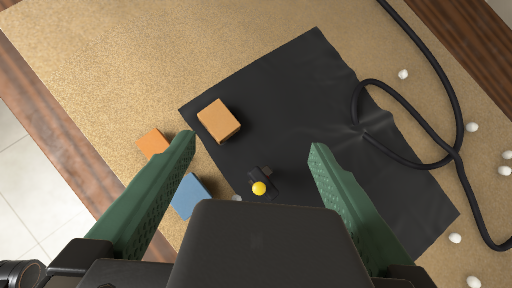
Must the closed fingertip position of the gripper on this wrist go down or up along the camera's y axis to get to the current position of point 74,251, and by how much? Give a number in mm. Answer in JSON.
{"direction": "down", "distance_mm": 28}

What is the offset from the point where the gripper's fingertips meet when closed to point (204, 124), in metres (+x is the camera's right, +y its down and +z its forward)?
(-0.127, -0.051, 0.422)

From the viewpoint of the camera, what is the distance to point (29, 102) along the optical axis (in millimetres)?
592

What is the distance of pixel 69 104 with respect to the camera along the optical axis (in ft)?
1.96

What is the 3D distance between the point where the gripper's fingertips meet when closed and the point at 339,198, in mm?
74

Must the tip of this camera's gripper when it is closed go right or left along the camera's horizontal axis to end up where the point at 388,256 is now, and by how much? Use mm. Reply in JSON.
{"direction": "right", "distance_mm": 47}

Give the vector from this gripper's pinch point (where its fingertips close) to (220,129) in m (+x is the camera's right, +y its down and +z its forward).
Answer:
(-0.086, -0.038, 0.416)

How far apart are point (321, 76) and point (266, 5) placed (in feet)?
0.90

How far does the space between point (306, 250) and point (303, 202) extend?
62.0cm

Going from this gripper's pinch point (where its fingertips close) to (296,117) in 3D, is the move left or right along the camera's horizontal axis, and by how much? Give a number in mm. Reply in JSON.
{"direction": "right", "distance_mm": 116}

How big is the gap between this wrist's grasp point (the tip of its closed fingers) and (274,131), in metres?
0.49

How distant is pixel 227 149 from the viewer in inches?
24.46

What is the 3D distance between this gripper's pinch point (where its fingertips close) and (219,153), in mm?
457

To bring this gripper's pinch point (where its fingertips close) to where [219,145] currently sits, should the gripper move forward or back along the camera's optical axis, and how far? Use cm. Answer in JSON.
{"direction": "forward", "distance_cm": 44.9}

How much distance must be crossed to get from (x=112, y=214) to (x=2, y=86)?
0.79 m

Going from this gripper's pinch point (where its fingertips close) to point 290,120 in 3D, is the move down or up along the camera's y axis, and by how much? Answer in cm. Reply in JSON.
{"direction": "up", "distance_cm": 6.8}

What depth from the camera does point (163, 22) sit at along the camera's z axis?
66.4cm

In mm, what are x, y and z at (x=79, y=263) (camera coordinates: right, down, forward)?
(-48, 32, 64)

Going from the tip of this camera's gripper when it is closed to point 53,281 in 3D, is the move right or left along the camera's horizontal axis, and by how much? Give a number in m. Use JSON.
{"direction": "left", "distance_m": 0.049}

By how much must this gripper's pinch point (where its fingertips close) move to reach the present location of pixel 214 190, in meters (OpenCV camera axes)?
(-0.105, 0.117, 0.440)
